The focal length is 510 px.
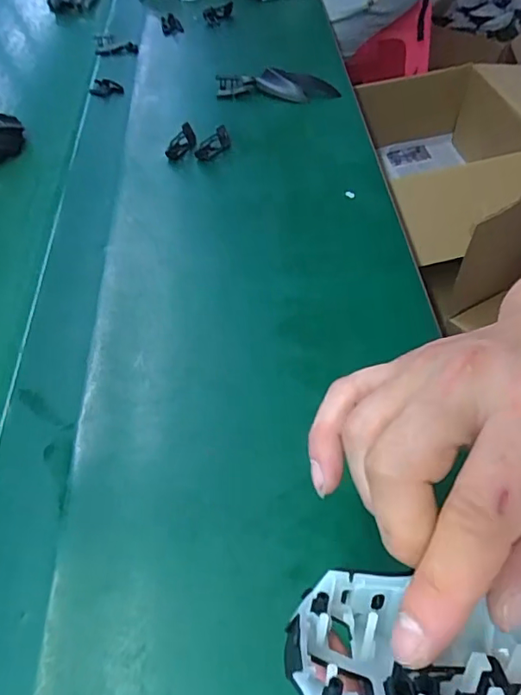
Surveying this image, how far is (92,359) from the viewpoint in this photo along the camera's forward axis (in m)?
0.358

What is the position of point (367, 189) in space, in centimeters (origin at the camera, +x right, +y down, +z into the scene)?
(9.8, -14.5, 46.9)

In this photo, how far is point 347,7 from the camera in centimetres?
108.6

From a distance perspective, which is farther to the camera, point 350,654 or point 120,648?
point 120,648

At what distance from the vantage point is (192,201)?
18.01 inches

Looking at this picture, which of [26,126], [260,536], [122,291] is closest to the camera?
[260,536]

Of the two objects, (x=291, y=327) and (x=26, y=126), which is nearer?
(x=291, y=327)

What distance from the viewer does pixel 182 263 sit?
0.414 metres

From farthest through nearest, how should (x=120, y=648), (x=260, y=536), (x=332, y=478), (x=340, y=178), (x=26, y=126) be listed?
(x=26, y=126) → (x=340, y=178) → (x=260, y=536) → (x=120, y=648) → (x=332, y=478)

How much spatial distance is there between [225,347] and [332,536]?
5.81 inches

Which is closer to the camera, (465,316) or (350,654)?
(350,654)

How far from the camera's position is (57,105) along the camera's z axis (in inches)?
22.32

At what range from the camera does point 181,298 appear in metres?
0.391

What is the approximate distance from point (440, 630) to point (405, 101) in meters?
1.222

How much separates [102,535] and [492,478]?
0.212 metres

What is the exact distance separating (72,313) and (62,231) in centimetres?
10.0

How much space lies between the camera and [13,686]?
244 millimetres

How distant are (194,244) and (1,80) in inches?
14.32

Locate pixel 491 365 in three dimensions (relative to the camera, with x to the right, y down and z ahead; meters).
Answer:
(0.084, 0.006, 0.187)

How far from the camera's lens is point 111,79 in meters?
0.568

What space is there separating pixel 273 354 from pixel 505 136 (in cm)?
122.9

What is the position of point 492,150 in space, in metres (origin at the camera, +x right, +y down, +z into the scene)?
(0.596, -0.506, 1.314)

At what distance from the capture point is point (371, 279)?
40.4cm
